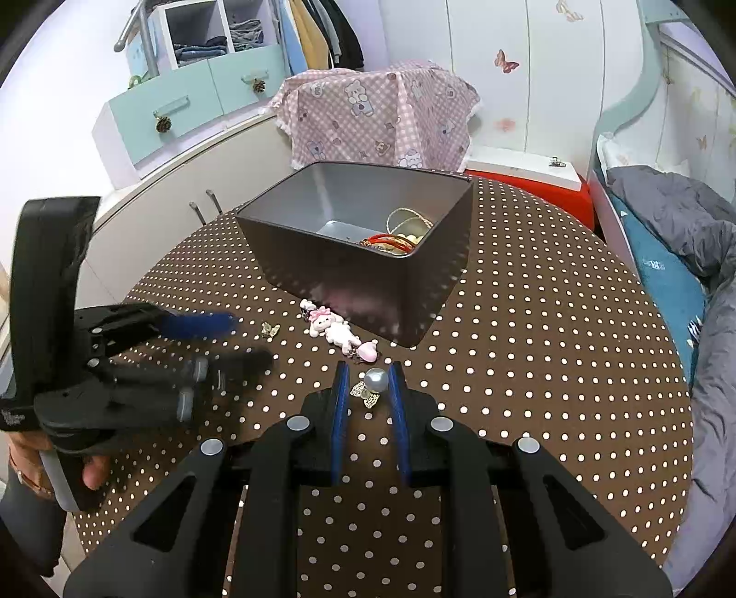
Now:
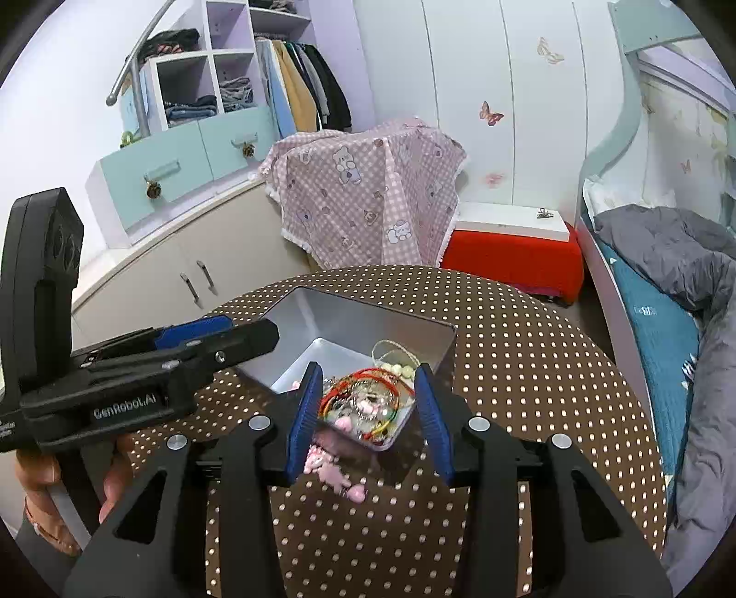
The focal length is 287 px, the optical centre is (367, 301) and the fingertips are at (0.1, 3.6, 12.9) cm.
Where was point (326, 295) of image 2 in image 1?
[343, 165]
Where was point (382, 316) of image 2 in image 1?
[399, 178]
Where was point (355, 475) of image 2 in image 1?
[366, 335]
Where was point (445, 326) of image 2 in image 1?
[459, 179]
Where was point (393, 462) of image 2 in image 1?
[409, 316]
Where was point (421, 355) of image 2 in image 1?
[435, 222]
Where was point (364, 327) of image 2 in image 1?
[379, 199]
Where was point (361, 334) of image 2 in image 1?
[376, 209]
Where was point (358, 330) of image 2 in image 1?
[373, 204]
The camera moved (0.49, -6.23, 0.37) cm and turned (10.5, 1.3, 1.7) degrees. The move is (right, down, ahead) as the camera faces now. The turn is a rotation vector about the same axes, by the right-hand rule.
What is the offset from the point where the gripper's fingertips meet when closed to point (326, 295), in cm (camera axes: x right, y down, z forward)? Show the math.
Match in image 1: (343, 165)
Lens distortion: too large to triangulate
Estimated depth ≈ 22.3 cm
Right of the camera = (x − centre x) × depth / focal length = (326 − 367) × 22.3 / 287 = -3.2 cm
Down from the camera = (y − centre y) × depth / focal length = (295 − 301) × 22.3 / 287 = -0.5 cm
From the fingertips = (right, down, depth) − fingertips = (-3.2, -0.5, 22.3) − (0.1, 3.6, 12.9) = (-3.3, -4.1, 9.4) cm
Between the fingers? no
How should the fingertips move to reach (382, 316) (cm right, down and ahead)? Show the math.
Match in image 1: (399, 178)
Lens distortion: too large to triangulate
Estimated depth ≈ 20.3 cm
Right of the camera = (x − centre x) × depth / focal length = (382 − 367) × 20.3 / 287 = 1.1 cm
Down from the camera = (y − centre y) × depth / focal length = (316 − 301) × 20.3 / 287 = 1.1 cm
From the fingertips = (right, down, depth) − fingertips = (1.1, 1.1, 20.3) − (0.1, 3.6, 12.9) = (1.0, -2.5, 7.4) cm
Between the fingers? no
